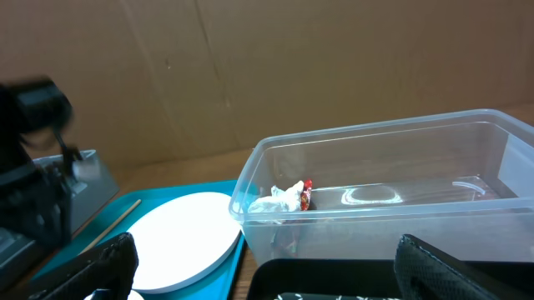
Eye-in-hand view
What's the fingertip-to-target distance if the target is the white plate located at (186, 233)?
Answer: Distance is 346 millimeters.
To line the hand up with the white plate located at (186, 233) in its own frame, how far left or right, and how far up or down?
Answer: You'd move 119 millimeters to the left and 214 millimeters down.
